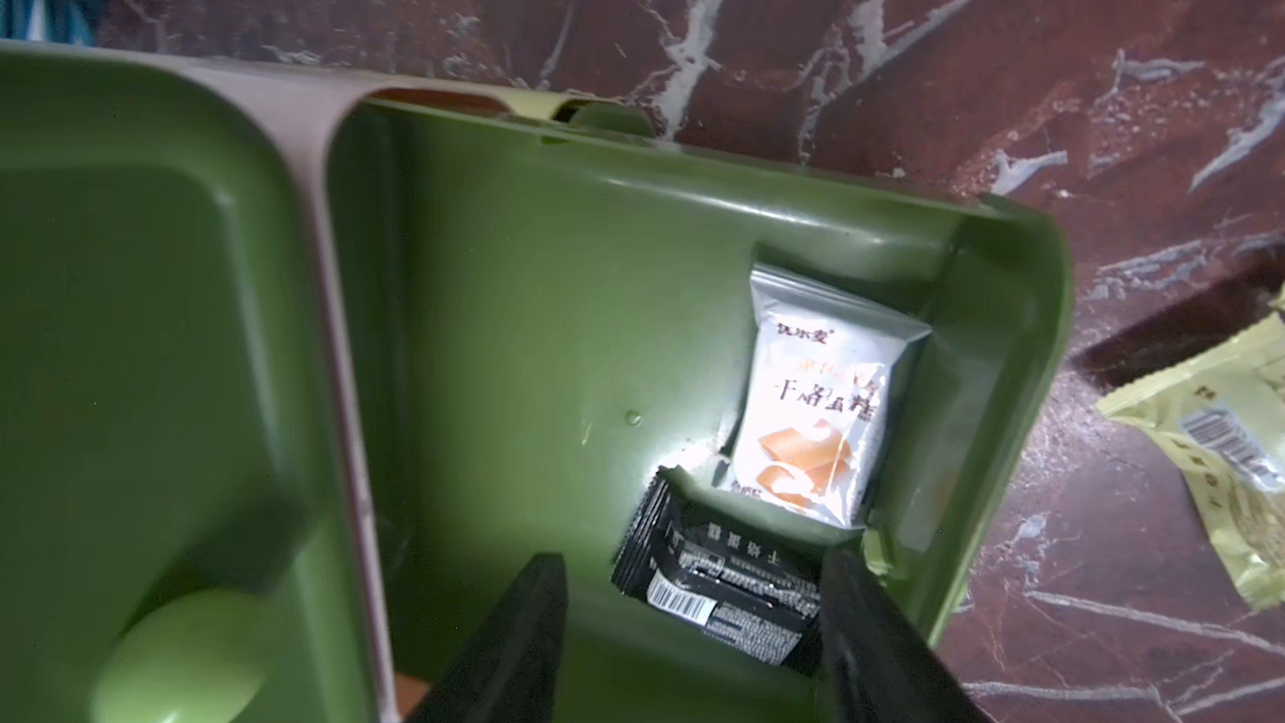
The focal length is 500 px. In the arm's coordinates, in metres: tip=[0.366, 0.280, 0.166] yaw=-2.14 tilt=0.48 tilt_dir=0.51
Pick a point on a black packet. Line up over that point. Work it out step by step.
Black packet: at (710, 570)
Where the gripper would land: (789, 411)
Error right in the picture ≈ -0.026 m
Error up in the picture ≈ -0.065 m
Picture right, in the arm's axes = (cos(yaw), sin(yaw)) = (cos(-2.14), sin(-2.14)) = (-0.539, -0.842)
Picture up, in the arm's axes = (-sin(yaw), cos(yaw)) = (0.842, -0.539)
Move = error right × picture right + error up × picture up = -0.026 × (-0.539, -0.842) + (-0.065) × (0.842, -0.539) = (-0.041, 0.057) m
Target = tip + move = (0.366, 0.280) + (-0.041, 0.057) = (0.325, 0.337) m
Length of the move = √((-0.041)² + 0.057²) = 0.070 m
Lined up already (within 0.02 m)? 0.070 ≥ 0.02, so no
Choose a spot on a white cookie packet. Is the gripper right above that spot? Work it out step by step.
White cookie packet: at (832, 340)
Where the gripper would land: (789, 411)
Error right in the picture ≈ 0.012 m
Error up in the picture ≈ 0.023 m
Picture right, in the arm's axes = (cos(yaw), sin(yaw)) = (cos(-2.14), sin(-2.14)) = (-0.539, -0.842)
Picture up, in the arm's axes = (-sin(yaw), cos(yaw)) = (0.842, -0.539)
Move = error right × picture right + error up × picture up = 0.012 × (-0.539, -0.842) + 0.023 × (0.842, -0.539) = (0.013, -0.023) m
Target = tip + move = (0.366, 0.280) + (0.013, -0.023) = (0.379, 0.257) m
Length of the move = √(0.013² + (-0.023)²) = 0.026 m
Lined up (within 0.02 m)? 0.026 ≥ 0.02, so no
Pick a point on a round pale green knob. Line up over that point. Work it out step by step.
Round pale green knob: at (184, 672)
Where the gripper would land: (789, 411)
Error right in the picture ≈ -0.075 m
Error up in the picture ≈ -0.009 m
Picture right, in the arm's axes = (cos(yaw), sin(yaw)) = (cos(-2.14), sin(-2.14)) = (-0.539, -0.842)
Picture up, in the arm's axes = (-sin(yaw), cos(yaw)) = (0.842, -0.539)
Move = error right × picture right + error up × picture up = -0.075 × (-0.539, -0.842) + (-0.009) × (0.842, -0.539) = (0.033, 0.068) m
Target = tip + move = (0.366, 0.280) + (0.033, 0.068) = (0.399, 0.348) m
Length of the move = √(0.033² + 0.068²) = 0.076 m
Lined up already (within 0.02 m)? 0.076 ≥ 0.02, so no
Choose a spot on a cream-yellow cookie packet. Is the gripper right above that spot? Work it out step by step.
Cream-yellow cookie packet: at (1236, 475)
Where the gripper would land: (789, 411)
Error right in the picture ≈ 0.135 m
Error up in the picture ≈ -0.022 m
Picture right, in the arm's axes = (cos(yaw), sin(yaw)) = (cos(-2.14), sin(-2.14)) = (-0.539, -0.842)
Picture up, in the arm's axes = (-sin(yaw), cos(yaw)) = (0.842, -0.539)
Move = error right × picture right + error up × picture up = 0.135 × (-0.539, -0.842) + (-0.022) × (0.842, -0.539) = (-0.091, -0.102) m
Target = tip + move = (0.366, 0.280) + (-0.091, -0.102) = (0.275, 0.178) m
Length of the move = √((-0.091)² + (-0.102)²) = 0.137 m
Lined up (within 0.02 m)? 0.137 ≥ 0.02, so no
